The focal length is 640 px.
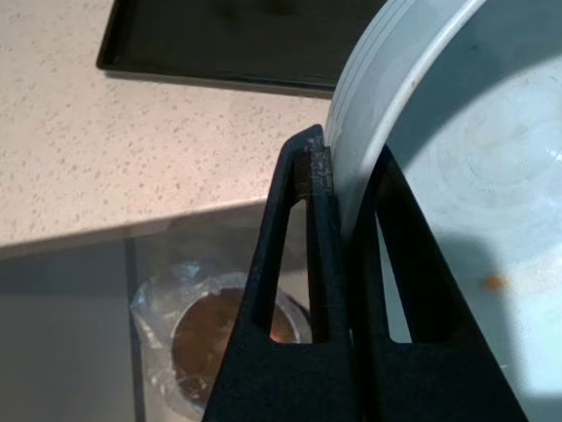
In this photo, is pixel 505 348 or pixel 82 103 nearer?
pixel 505 348

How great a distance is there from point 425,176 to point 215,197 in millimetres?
258

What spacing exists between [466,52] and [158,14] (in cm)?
33.6

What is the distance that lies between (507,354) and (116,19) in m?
0.37

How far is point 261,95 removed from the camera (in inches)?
16.84

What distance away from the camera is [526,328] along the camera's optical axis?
0.17m

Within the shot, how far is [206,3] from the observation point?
44.5 centimetres

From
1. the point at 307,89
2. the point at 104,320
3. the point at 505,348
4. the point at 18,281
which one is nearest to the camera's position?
the point at 505,348

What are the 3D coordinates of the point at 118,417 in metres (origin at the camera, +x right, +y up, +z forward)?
(-0.265, -0.333, 1.025)

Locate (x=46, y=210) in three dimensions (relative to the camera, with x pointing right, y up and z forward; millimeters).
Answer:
(-162, 1, 430)

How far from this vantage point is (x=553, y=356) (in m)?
0.16

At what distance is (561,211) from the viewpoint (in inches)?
6.78

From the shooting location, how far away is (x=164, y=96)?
1.435 ft

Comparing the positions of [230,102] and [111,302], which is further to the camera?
[111,302]

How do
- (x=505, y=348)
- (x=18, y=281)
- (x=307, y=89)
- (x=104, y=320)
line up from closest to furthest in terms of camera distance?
(x=505, y=348)
(x=307, y=89)
(x=18, y=281)
(x=104, y=320)

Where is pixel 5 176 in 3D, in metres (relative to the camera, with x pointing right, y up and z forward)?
(-0.196, 0.024, 0.440)

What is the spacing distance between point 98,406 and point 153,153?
660 mm

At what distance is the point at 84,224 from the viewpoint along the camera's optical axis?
424mm

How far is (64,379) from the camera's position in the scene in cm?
87.5

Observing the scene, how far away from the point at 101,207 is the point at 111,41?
118mm

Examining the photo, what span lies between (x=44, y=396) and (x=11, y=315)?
0.408 feet

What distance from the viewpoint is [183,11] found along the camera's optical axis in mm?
446
